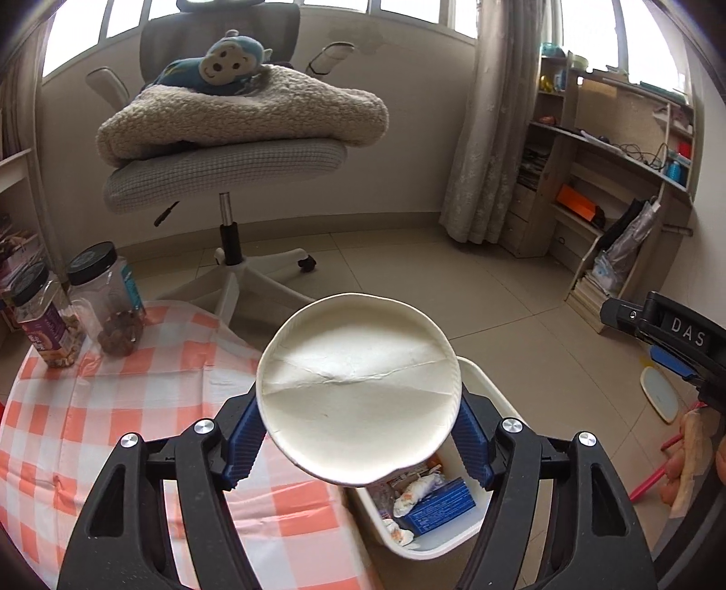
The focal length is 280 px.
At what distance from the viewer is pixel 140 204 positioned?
0.311 meters

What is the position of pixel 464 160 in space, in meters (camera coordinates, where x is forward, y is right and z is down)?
(1.056, 0.470, -0.616)

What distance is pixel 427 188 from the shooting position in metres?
1.316

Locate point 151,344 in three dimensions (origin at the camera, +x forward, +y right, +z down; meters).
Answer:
(0.347, -0.322, 0.069)

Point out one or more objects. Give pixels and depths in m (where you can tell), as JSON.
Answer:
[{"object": "orange-and-white checked cloth", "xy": [68, 431]}, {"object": "white paper cup", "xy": [359, 386], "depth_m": 0.092}, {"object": "office chair", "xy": [227, 173], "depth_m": 0.360}, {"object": "white trash bin", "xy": [481, 390]}]

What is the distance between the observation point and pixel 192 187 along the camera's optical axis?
1.123 ft

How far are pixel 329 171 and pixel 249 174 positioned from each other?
0.496 ft

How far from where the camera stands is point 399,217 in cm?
135.9

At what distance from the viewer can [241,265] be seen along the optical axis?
0.723m

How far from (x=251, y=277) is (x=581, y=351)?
1.138 m

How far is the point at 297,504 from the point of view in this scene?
0.703ft

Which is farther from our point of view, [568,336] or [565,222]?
[565,222]

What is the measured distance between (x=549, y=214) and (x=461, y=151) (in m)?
0.597

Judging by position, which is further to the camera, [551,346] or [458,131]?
[458,131]

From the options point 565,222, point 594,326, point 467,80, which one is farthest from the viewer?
point 565,222

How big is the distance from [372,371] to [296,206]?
3.953 feet

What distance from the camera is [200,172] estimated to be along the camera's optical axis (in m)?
0.335

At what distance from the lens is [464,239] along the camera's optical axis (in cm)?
123.8
